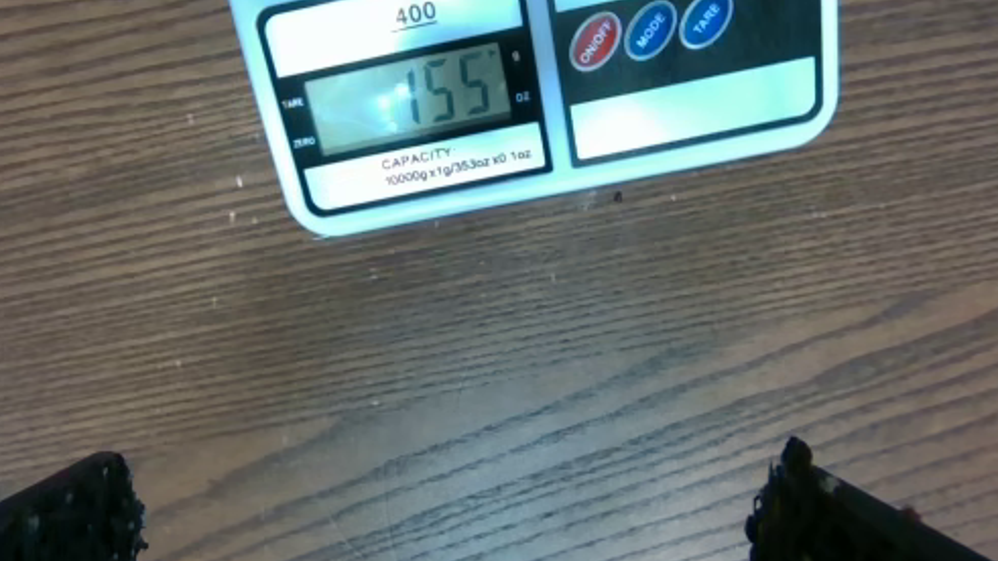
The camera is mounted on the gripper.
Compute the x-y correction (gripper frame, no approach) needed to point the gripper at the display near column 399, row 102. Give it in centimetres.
1.6 centimetres left, 3.3 centimetres up
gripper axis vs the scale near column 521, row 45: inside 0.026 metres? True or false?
false
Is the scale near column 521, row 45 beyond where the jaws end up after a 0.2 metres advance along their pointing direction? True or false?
false
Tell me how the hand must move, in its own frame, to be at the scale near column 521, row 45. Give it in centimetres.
1.6 centimetres right, 4.7 centimetres up, 10.6 centimetres forward
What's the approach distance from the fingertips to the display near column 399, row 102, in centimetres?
10.4 centimetres
